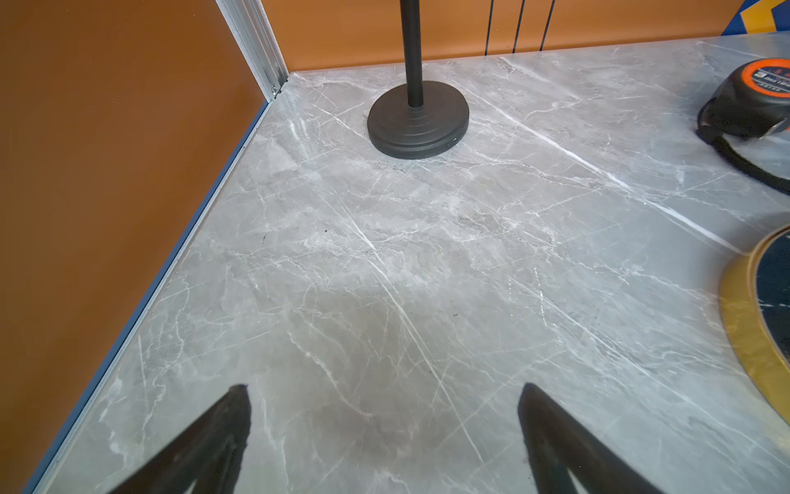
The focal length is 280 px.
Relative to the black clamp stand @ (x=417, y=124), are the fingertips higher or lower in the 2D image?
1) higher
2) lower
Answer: 2)
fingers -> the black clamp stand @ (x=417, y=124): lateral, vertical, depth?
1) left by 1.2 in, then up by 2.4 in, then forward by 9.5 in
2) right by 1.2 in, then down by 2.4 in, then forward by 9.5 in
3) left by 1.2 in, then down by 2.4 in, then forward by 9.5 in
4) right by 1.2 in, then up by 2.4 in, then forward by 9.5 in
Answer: 4)
